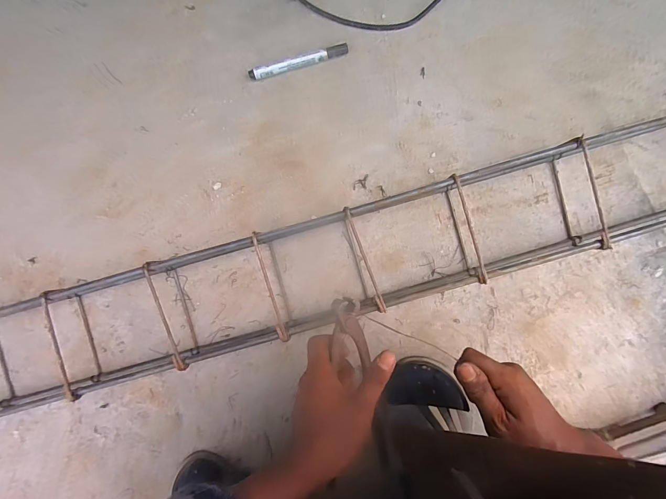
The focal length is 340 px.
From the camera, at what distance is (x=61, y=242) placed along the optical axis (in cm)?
50.0

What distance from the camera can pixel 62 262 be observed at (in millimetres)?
501

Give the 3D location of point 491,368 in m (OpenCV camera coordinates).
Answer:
(0.163, 0.122, 0.345)

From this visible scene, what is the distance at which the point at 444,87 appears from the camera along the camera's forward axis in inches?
19.16

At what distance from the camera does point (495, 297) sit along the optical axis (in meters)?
0.495

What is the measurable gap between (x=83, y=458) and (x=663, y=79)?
101.7 cm

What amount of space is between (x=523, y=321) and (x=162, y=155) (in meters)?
0.582

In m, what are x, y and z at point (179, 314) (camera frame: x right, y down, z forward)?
(-0.227, 0.096, 0.497)

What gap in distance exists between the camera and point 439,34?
47.9cm

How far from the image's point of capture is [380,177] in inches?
19.24

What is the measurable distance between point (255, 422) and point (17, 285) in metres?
0.406

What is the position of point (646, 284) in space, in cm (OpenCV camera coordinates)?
(45.9, 5.2, 49.4)

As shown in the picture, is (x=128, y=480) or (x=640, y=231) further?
(x=128, y=480)

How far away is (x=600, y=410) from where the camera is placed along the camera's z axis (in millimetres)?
500

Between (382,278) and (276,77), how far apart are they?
326 millimetres

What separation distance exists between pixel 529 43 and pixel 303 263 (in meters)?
0.457

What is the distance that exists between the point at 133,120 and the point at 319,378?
0.443 m

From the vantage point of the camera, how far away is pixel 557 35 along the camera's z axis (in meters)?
0.488

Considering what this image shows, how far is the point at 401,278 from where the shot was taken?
0.492m

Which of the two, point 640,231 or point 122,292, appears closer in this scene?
point 640,231
